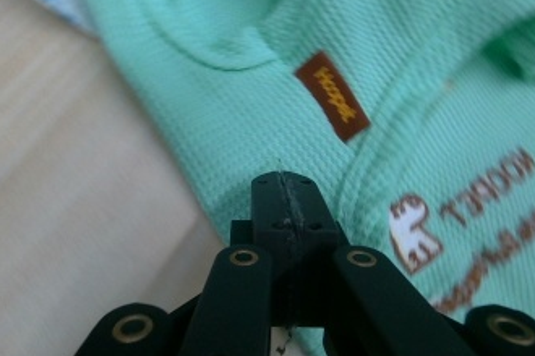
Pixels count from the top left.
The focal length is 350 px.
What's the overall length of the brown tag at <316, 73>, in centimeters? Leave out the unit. 3
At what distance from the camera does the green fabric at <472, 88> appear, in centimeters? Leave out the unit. 14
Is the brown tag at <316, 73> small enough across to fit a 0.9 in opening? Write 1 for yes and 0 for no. 1
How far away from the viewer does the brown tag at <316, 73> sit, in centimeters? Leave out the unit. 13
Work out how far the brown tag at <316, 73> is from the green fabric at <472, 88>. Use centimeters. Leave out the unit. 6
